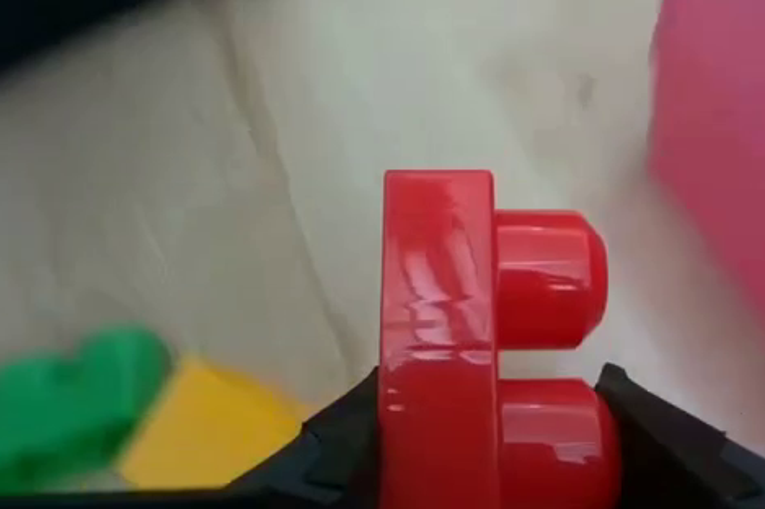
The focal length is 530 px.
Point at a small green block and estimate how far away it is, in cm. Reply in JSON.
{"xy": [33, 426], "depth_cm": 15.9}
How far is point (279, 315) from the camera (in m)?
0.193
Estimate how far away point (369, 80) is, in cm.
22.1
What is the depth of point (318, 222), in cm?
20.3
